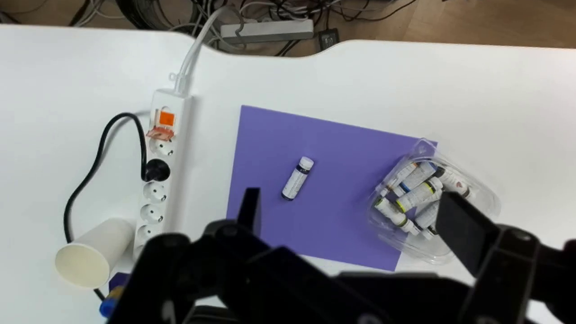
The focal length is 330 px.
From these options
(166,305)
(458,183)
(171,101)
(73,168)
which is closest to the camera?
(166,305)

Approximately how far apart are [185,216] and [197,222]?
25 millimetres

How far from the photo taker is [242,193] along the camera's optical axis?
1.923 feet

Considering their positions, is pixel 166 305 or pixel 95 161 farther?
pixel 95 161

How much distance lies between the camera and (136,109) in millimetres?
542

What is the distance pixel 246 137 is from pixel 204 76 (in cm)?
11.7

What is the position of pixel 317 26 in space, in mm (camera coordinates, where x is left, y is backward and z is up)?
(-99, -1186, 494)

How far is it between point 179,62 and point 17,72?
0.861ft

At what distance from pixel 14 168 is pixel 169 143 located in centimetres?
30.5

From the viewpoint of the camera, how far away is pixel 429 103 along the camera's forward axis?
523mm

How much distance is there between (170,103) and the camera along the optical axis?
0.502 metres

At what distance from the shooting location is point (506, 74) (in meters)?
0.507

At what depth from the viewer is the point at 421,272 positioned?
2.061ft

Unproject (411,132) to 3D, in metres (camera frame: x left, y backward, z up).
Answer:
(-0.200, -0.539, 0.051)

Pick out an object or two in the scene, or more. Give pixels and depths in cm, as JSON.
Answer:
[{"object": "table", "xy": [517, 108], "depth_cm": 52.3}]

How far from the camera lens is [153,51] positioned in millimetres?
512

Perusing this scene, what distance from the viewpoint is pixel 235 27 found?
112.7cm

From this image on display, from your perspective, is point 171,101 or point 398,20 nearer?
point 171,101
